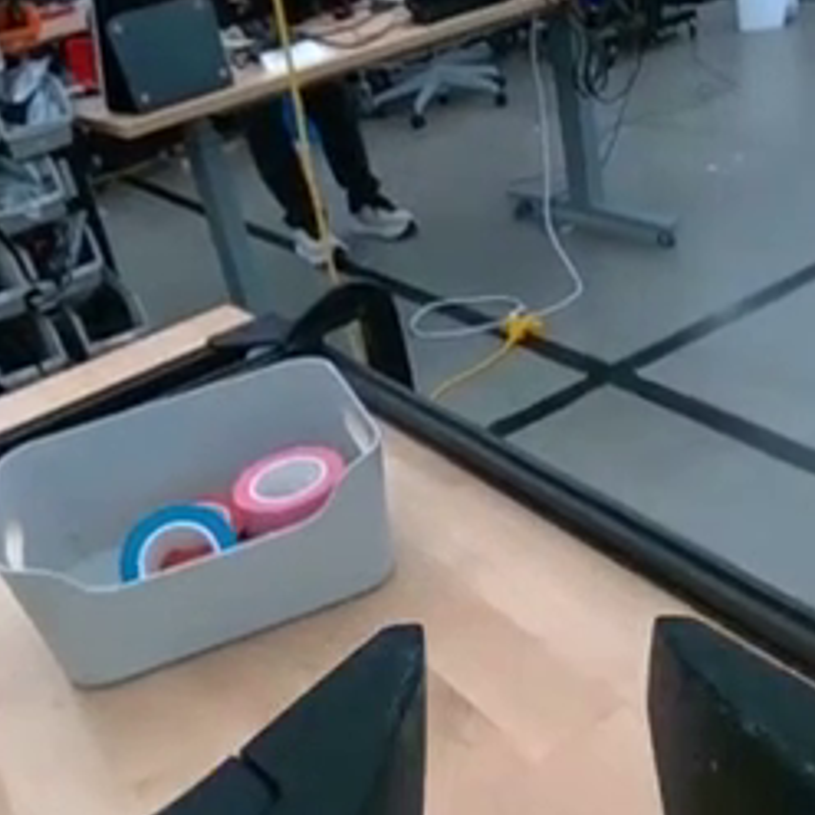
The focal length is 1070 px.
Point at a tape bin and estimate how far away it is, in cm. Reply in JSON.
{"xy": [159, 455], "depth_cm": 61.6}
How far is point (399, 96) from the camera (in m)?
5.082
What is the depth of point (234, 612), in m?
0.531
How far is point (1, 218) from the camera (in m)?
2.176
